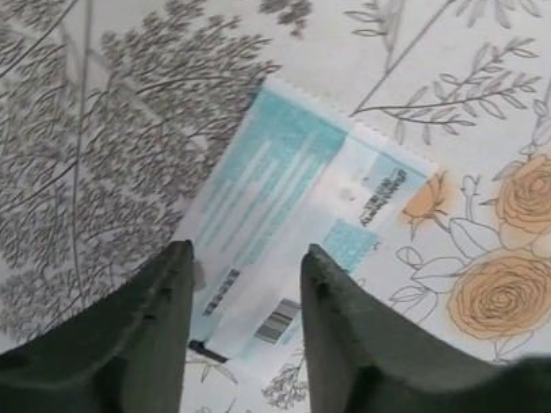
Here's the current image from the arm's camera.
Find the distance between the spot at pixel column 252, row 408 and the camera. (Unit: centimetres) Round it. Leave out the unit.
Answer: 23
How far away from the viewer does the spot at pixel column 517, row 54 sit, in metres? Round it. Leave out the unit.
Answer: 0.16
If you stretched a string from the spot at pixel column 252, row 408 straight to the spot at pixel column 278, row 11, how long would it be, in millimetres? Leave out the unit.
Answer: 152
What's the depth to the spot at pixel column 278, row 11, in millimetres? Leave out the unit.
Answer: 154
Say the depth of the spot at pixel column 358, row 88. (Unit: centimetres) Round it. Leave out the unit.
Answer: 17
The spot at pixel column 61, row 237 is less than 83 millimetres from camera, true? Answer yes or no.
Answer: no
